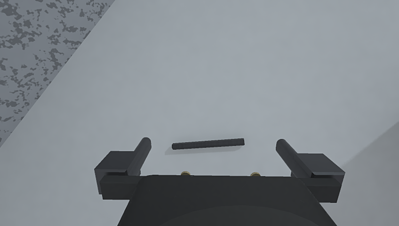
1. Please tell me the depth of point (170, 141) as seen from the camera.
About 23.0 cm
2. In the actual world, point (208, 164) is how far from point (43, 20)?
About 30.0 cm
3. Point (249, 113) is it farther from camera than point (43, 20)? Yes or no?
No
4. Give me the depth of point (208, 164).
About 21.1 cm
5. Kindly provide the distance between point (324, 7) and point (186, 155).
About 24.2 cm
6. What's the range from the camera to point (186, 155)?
About 22.0 cm
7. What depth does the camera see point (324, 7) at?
About 22.5 cm
